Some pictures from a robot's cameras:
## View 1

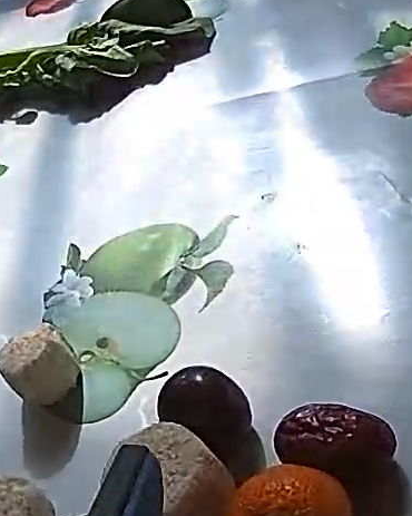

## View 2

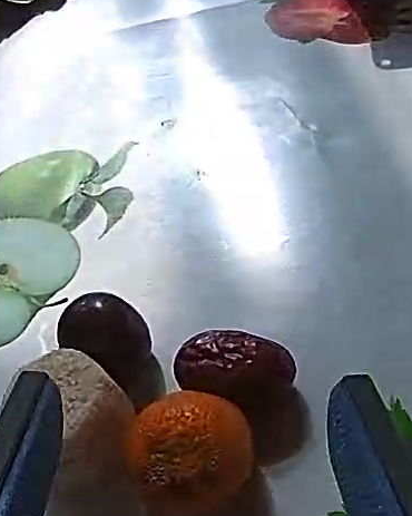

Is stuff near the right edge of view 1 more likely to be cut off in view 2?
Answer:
no
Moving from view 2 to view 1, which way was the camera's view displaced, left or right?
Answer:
left
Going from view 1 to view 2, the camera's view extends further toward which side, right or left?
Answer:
right
